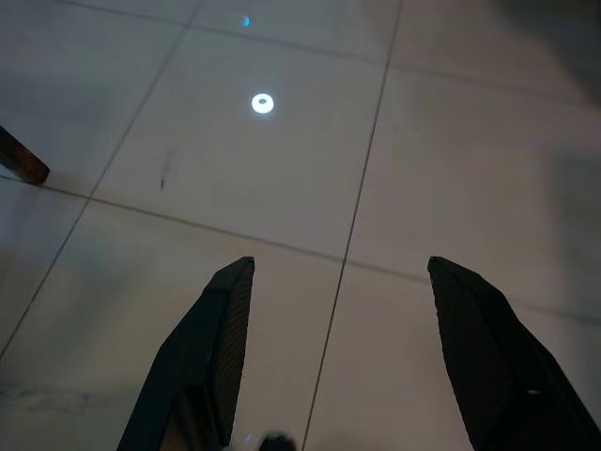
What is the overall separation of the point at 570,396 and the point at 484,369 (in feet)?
0.052

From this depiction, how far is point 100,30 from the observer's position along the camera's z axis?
0.942 meters

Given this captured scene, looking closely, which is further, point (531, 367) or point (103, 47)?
point (103, 47)

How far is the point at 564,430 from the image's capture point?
0.062m

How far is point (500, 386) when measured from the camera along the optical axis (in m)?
0.072

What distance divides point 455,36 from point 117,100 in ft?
2.701

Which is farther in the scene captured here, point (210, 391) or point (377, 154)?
point (377, 154)

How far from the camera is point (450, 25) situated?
3.163 feet

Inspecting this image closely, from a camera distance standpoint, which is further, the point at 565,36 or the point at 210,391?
the point at 565,36

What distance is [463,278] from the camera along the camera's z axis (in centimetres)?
9.2

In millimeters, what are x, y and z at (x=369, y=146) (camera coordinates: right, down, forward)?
(144, -159, 798)

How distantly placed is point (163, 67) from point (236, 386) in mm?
938

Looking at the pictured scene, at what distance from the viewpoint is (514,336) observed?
74 millimetres

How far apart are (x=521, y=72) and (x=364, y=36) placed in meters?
0.379

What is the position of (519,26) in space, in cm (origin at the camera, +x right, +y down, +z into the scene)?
(55.9, -49.8, 96.4)

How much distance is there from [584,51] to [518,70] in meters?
0.193

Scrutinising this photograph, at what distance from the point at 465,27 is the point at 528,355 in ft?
3.595

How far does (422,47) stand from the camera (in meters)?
0.919

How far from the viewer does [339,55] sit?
90.1 cm

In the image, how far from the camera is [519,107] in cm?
83.8

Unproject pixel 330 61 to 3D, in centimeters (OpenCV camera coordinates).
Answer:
(6.8, -37.7, 89.0)
